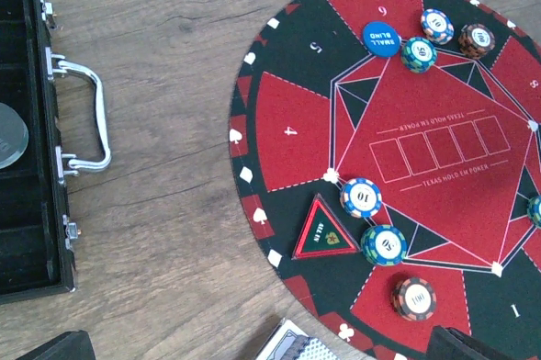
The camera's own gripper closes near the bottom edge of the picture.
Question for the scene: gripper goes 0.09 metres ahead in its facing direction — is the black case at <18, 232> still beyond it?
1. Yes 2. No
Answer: 1.
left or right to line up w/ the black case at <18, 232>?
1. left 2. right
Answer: 1.
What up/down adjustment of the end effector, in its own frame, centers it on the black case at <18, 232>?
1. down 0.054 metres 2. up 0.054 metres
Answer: 1.
